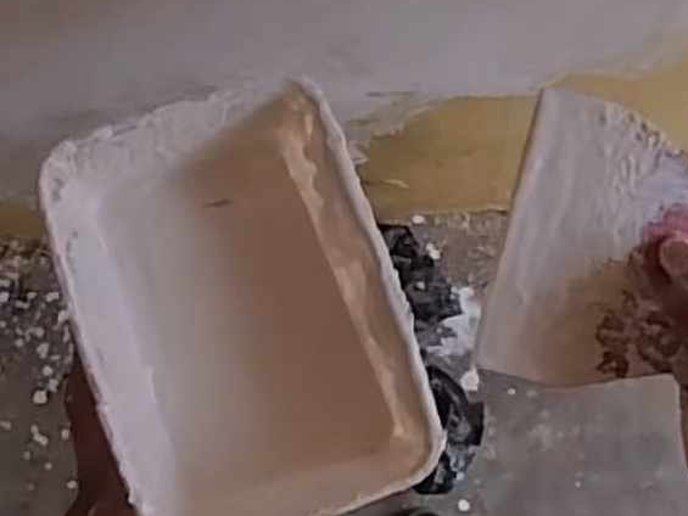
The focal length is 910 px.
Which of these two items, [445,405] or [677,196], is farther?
[445,405]

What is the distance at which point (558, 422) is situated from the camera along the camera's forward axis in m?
1.281

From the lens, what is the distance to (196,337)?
41.0 cm

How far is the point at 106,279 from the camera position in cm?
38.2

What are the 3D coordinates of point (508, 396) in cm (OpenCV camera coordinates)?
(23.1, 19.5, 129.4)

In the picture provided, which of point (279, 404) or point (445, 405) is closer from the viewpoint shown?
point (279, 404)

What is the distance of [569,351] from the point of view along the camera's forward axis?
0.395 meters

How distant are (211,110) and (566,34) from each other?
0.454m

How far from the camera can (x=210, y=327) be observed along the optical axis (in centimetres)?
41.3

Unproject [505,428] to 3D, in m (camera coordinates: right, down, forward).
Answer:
(0.227, 0.240, 1.290)

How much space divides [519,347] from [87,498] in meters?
0.195

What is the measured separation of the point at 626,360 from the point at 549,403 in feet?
3.006

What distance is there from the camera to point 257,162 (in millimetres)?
416

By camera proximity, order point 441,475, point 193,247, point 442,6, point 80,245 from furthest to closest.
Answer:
1. point 441,475
2. point 442,6
3. point 193,247
4. point 80,245

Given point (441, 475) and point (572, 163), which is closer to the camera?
point (572, 163)

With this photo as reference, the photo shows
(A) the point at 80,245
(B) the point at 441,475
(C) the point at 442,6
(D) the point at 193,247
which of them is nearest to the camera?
(A) the point at 80,245

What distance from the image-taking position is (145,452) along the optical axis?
0.366 m

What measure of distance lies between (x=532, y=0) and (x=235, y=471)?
0.480m

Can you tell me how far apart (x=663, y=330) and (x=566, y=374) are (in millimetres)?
46

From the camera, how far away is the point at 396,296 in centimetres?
36.5

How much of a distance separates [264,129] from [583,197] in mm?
145

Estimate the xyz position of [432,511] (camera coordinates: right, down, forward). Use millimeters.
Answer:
(122, 349, 1259)

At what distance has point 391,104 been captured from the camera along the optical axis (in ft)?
2.727
